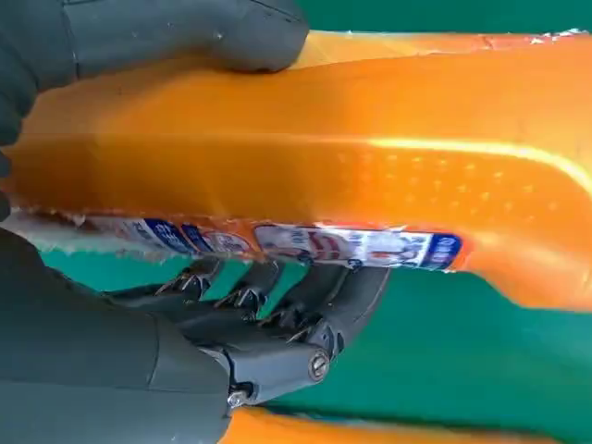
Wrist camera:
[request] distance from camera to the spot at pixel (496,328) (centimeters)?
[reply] 20.0 centimetres
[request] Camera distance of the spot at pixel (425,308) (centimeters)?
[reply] 20.7 centimetres
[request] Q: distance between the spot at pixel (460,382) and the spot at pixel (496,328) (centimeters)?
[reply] 4.7 centimetres
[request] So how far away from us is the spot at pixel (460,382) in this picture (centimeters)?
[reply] 22.6 centimetres
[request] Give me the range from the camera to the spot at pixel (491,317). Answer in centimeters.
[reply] 19.7 centimetres
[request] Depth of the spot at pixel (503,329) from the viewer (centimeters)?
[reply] 19.8 centimetres
